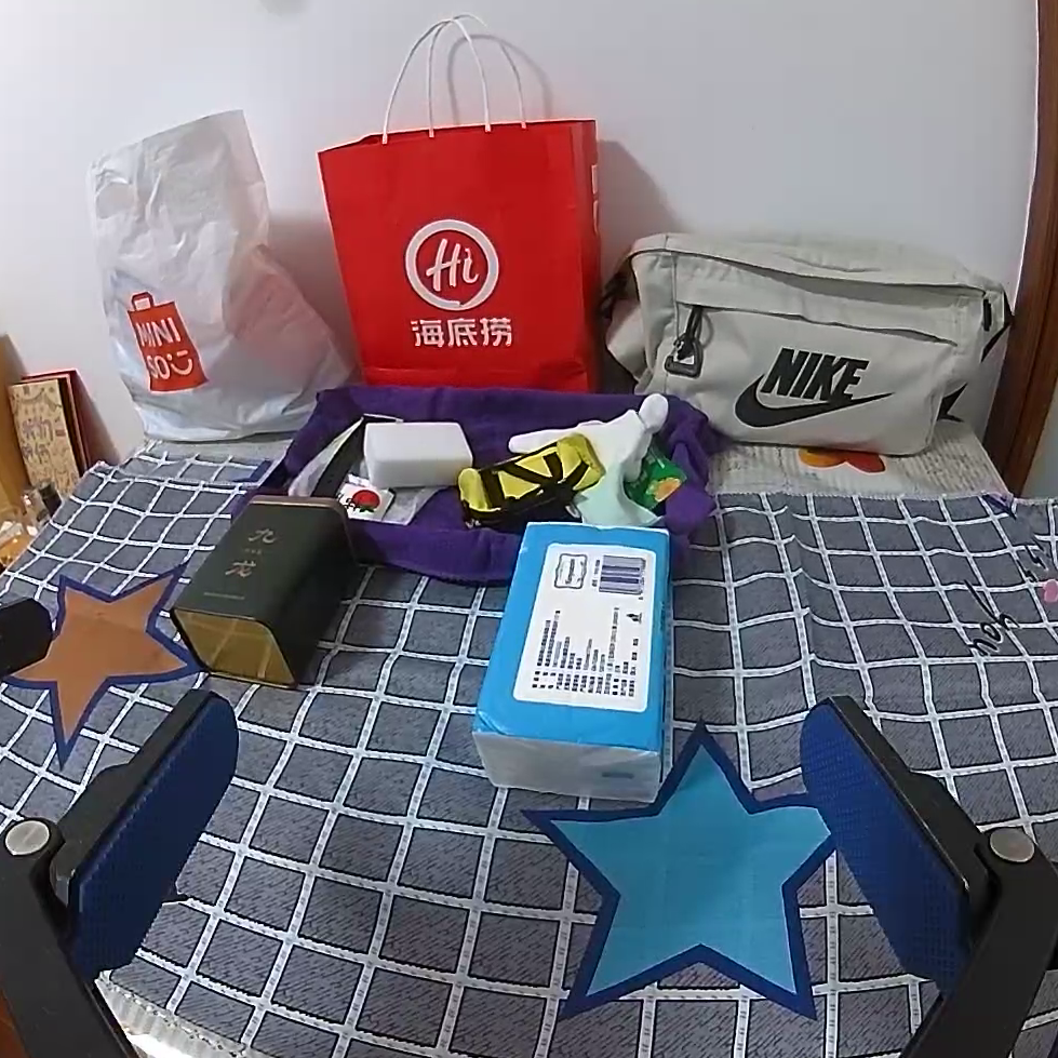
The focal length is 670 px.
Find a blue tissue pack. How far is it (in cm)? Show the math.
Position in the image: (575, 680)
Opposite edges: (491, 655), (668, 666)
Size in the image = √((668 − 491)² + (666 − 655)²) = 177 px
Actual size ≈ 9.0 cm
Distance = focal length × actual size / size in the image = 670 × 9.0 / 177 = 34.1 cm
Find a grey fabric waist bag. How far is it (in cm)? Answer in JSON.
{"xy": [833, 344], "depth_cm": 51.4}
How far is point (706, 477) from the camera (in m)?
0.512
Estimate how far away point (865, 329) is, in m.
0.508
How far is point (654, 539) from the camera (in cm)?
39.6
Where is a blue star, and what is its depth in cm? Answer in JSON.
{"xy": [696, 875], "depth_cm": 27.6}
